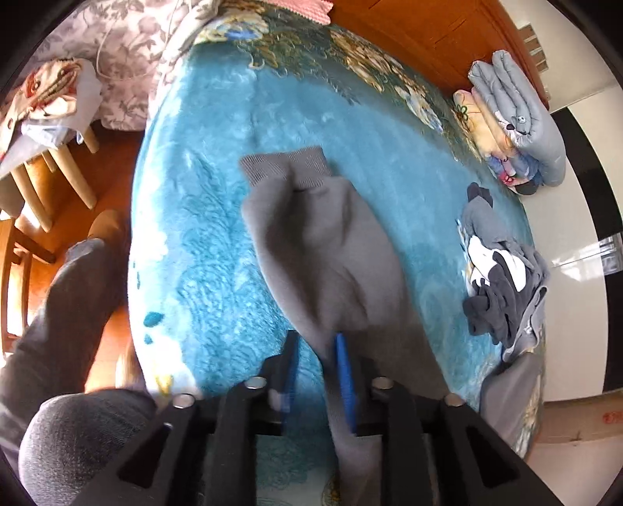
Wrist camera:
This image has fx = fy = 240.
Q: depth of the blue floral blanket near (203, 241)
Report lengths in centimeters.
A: 16.8 cm.
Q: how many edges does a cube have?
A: A cube has 12 edges.
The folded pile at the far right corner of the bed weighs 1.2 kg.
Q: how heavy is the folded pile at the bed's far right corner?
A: The folded pile weighs 1.2 kg.
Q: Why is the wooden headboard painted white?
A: It's not white, it's orange-brown.
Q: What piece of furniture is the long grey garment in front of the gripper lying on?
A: Bed
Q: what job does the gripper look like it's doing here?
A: handling or folding clothes
